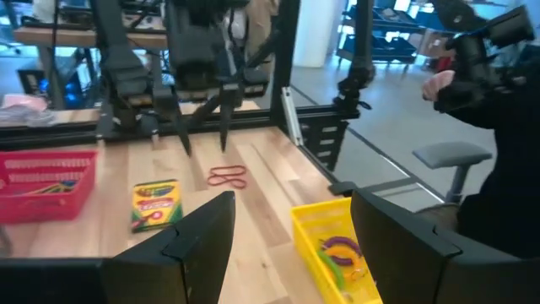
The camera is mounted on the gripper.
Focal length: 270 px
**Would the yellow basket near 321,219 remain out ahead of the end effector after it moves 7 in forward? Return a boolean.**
True

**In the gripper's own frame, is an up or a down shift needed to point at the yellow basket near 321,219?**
Down

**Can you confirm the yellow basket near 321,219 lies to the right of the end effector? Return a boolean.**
True

